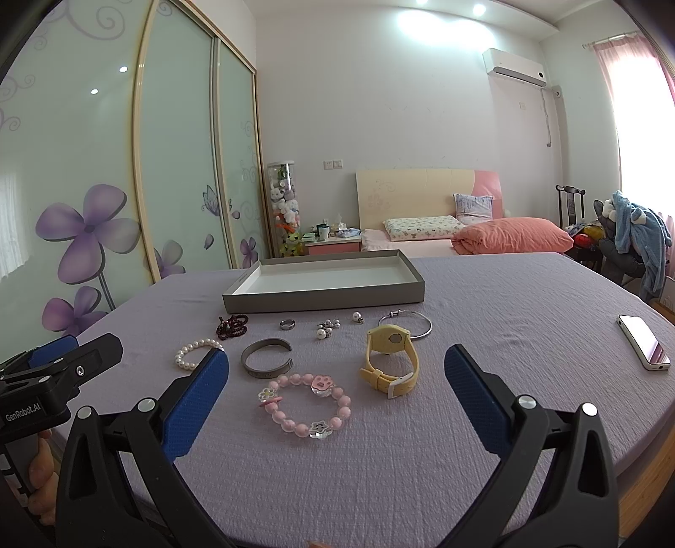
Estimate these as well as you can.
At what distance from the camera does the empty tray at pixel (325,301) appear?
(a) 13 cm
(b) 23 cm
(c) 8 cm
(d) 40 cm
d
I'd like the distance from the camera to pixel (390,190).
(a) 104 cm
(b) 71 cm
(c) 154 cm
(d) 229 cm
d
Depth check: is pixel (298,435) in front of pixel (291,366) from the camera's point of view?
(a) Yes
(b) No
a
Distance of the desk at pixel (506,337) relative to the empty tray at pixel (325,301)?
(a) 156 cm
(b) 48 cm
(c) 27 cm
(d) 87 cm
c
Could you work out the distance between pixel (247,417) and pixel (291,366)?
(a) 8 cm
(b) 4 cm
a
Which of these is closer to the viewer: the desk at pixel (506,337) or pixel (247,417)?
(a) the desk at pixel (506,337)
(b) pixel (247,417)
b
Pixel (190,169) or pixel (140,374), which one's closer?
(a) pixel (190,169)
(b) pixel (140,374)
b
